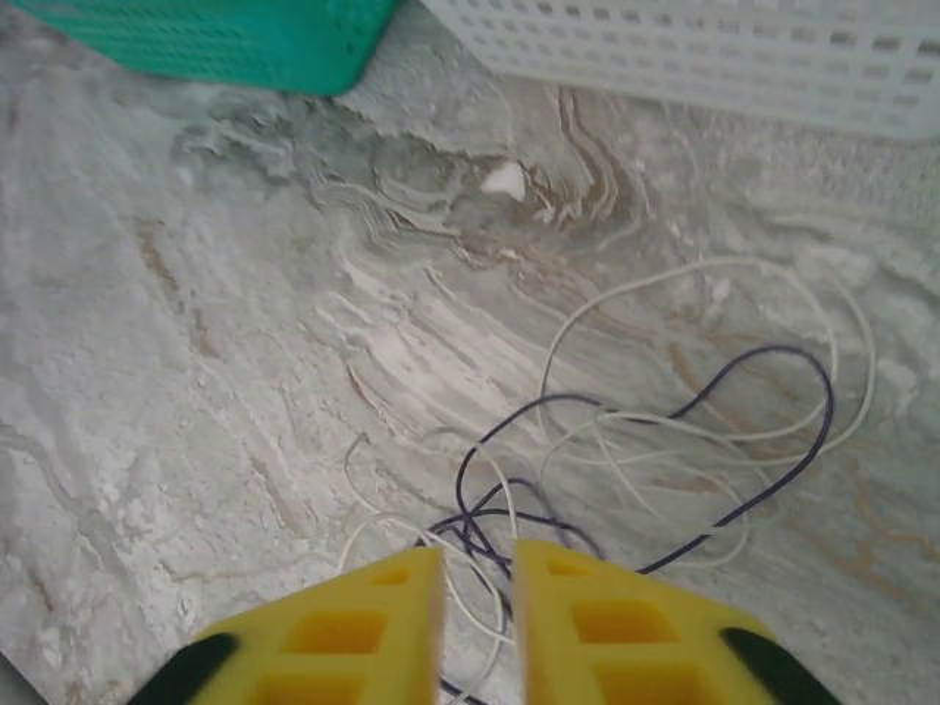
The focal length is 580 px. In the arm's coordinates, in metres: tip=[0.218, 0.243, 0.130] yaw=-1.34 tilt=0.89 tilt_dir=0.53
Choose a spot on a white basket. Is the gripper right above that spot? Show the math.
White basket: at (837, 65)
Where the gripper would land: (593, 580)
Offset right in the picture ~ 0.096 m
Offset up in the picture ~ 0.140 m
Picture right, in the arm's axes = (cos(yaw), sin(yaw)) = (cos(-1.34), sin(-1.34)) = (0.229, -0.973)
Picture up, in the arm's axes = (-sin(yaw), cos(yaw)) = (0.973, 0.229)
Move = offset right * picture right + offset up * picture up = 0.096 * (0.229, -0.973) + 0.140 * (0.973, 0.229) = (0.158, -0.061) m
Goal = tip + move = (0.218, 0.243) + (0.158, -0.061) = (0.376, 0.182) m
Length of the move = sqrt(0.158**2 + (-0.061)**2) = 0.169 m
Lined up (within 0.02 m)? 0.169 >= 0.02, so no
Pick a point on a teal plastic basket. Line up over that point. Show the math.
Teal plastic basket: at (285, 44)
Where the gripper would land: (593, 580)
Offset right in the picture ~ -0.107 m
Offset up in the picture ~ 0.228 m
Picture right, in the arm's axes = (cos(yaw), sin(yaw)) = (cos(-1.34), sin(-1.34)) = (0.229, -0.973)
Picture up, in the arm's axes = (-sin(yaw), cos(yaw)) = (0.973, 0.229)
Move = offset right * picture right + offset up * picture up = -0.107 * (0.229, -0.973) + 0.228 * (0.973, 0.229) = (0.197, 0.156) m
Goal = tip + move = (0.218, 0.243) + (0.197, 0.156) = (0.415, 0.399) m
Length of the move = sqrt(0.197**2 + 0.156**2) = 0.251 m
Already lined up (within 0.02 m)? 0.251 >= 0.02, so no
